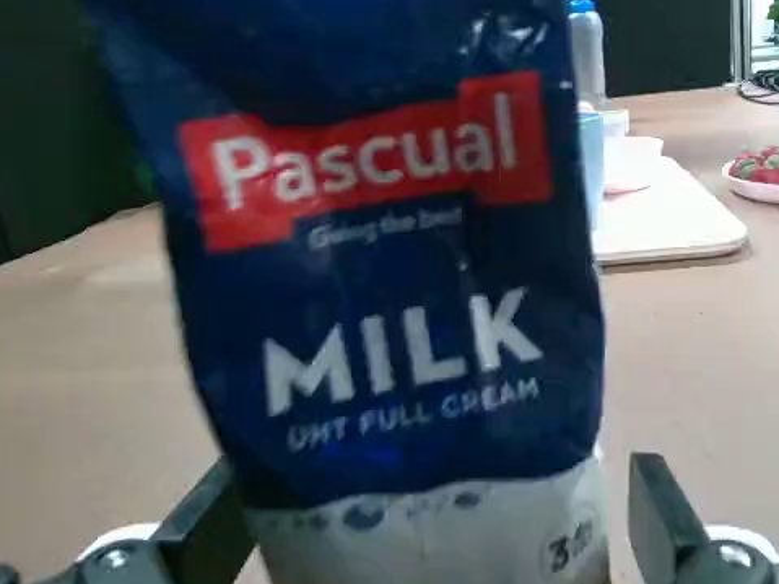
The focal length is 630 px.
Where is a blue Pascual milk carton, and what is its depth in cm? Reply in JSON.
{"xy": [392, 251], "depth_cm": 9.8}
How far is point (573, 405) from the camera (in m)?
0.106
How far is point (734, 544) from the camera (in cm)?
9.8
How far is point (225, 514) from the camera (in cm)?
12.3
